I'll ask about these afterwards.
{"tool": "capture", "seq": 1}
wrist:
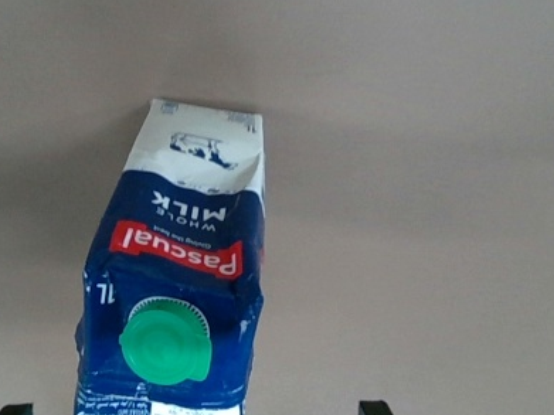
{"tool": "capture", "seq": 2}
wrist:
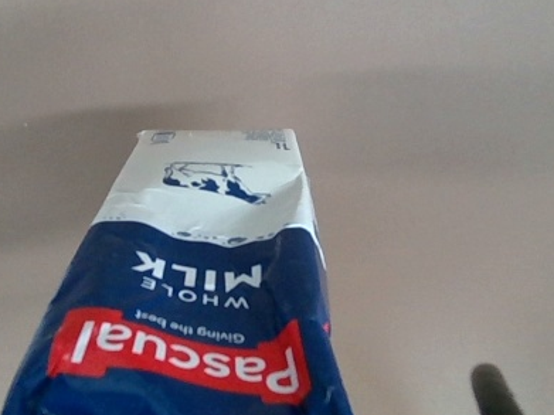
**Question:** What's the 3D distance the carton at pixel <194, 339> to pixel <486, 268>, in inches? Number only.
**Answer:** 17.8

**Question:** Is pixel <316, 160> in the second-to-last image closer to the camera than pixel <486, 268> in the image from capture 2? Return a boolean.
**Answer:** True

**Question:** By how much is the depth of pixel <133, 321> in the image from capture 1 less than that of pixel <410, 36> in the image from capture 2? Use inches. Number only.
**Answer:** 8.6

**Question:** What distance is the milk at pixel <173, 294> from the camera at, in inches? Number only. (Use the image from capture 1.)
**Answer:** 8.2

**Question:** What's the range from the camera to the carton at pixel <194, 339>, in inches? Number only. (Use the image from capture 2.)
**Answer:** 4.7

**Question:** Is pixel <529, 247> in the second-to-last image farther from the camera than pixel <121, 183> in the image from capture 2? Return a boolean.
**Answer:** True

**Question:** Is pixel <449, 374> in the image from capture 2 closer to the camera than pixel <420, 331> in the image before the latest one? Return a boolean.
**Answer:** False

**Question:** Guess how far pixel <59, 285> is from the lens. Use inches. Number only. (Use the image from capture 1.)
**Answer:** 16.5

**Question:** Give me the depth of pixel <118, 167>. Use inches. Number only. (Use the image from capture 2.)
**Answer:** 17.0

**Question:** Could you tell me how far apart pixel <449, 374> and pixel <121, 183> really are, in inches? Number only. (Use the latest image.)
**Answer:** 18.9

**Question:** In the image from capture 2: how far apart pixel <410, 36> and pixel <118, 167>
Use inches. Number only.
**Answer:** 9.7

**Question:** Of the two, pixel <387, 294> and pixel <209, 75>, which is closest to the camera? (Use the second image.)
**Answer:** pixel <209, 75>

